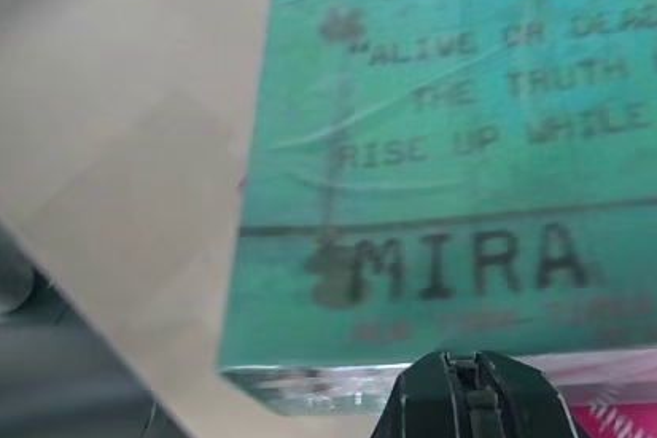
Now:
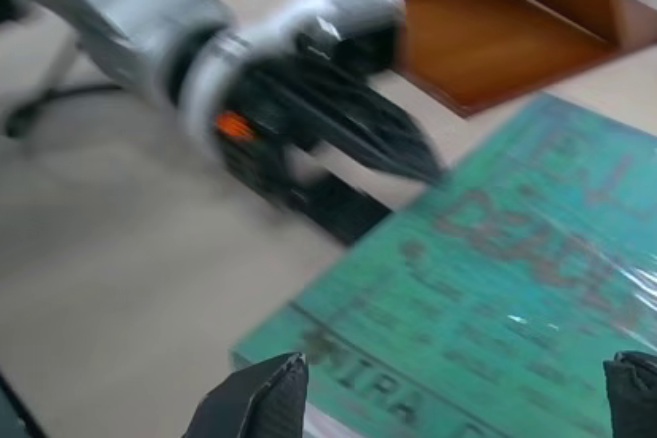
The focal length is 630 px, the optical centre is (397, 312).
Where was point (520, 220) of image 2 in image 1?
out of view
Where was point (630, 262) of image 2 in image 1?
out of view
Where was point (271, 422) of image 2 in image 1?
on the gripper
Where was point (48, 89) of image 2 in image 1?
out of view
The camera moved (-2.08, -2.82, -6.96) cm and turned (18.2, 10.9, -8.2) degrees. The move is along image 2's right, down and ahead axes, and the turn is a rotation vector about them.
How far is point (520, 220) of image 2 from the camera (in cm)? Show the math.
Match in image 1: out of view, so can't triangulate
Estimated depth ~ 26.7 cm
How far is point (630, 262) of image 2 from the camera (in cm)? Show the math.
Match in image 1: out of view, so can't triangulate
Estimated depth ~ 25.4 cm
